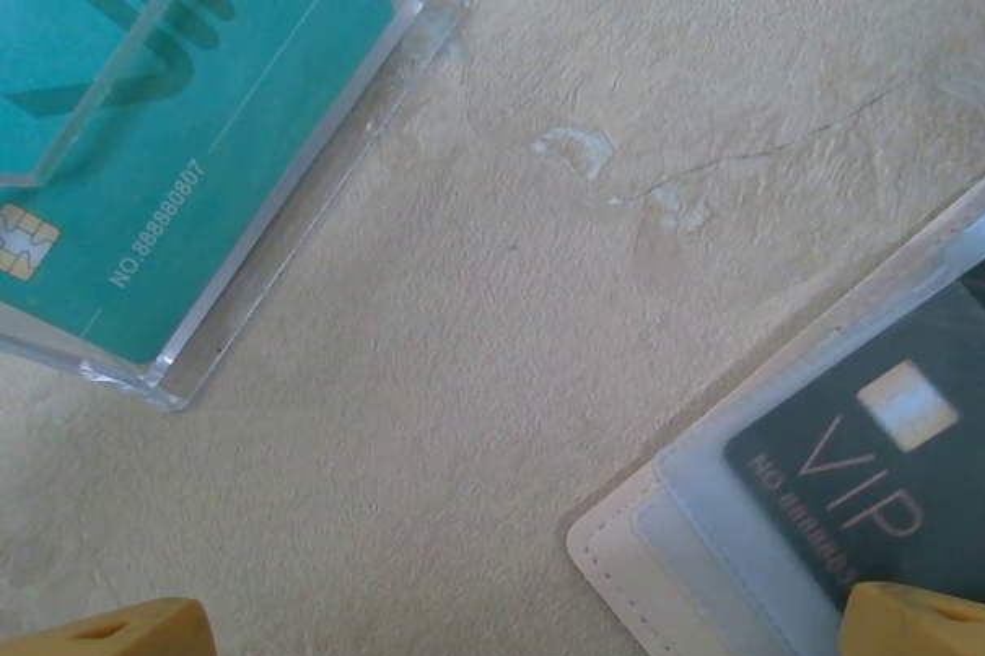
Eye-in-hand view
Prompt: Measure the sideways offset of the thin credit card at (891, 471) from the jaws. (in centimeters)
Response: Close to 5.6 centimeters to the right.

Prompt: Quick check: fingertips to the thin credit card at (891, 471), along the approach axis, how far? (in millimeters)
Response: 11 millimeters ahead.

